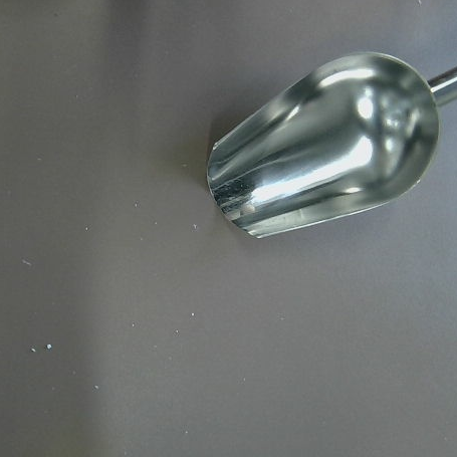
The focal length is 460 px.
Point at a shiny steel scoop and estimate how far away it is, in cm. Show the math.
Pixel: (325, 146)
Edge pixels: (331, 61), (398, 195)
Size in the image = √((398 - 331)² + (195 - 61)²) = 150 px
Real size ≈ 9.7 cm
Depth = focal length × real size / size in the image = 460 × 9.7 / 150 = 29.7 cm
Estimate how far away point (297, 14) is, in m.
0.32
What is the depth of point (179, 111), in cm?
32.0
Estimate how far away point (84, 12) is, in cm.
31.1
